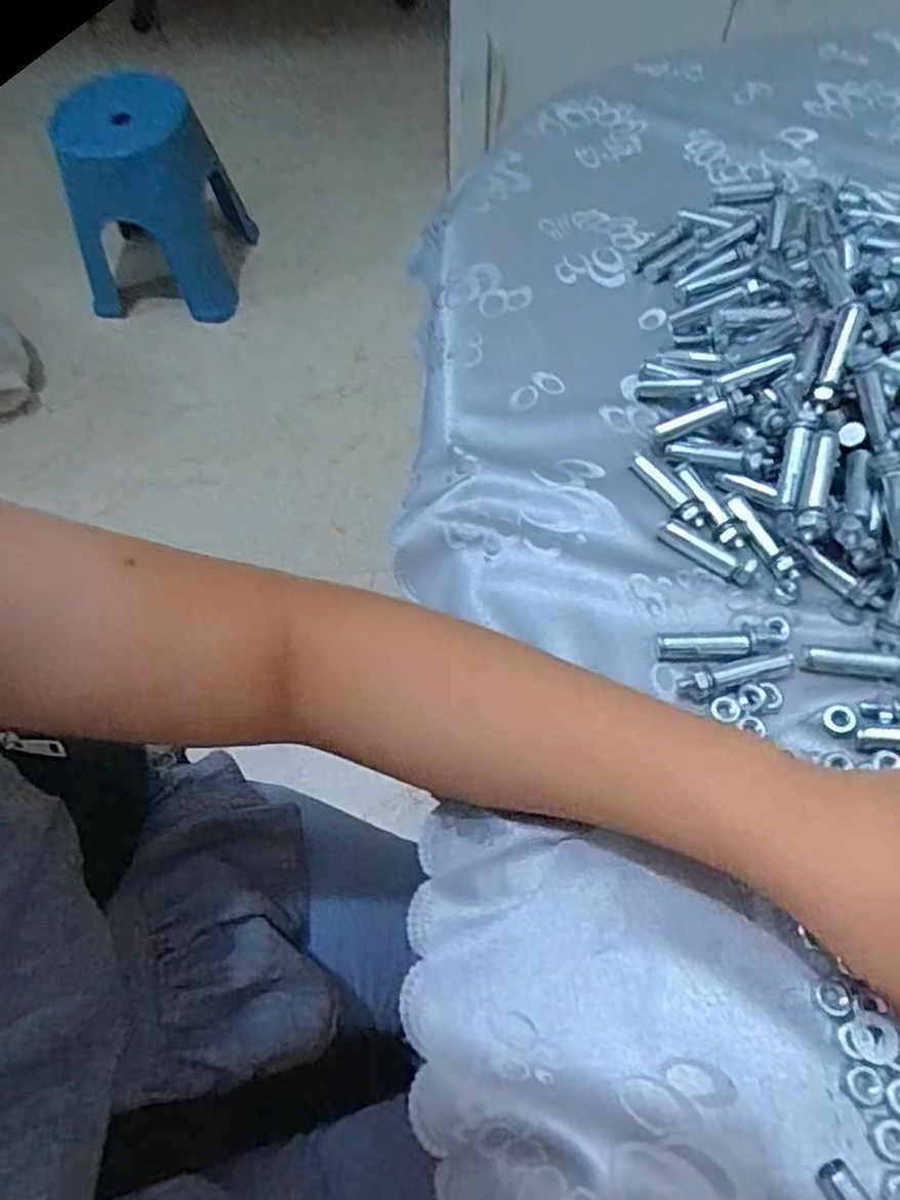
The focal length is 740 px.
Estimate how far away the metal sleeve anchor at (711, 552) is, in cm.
36.8
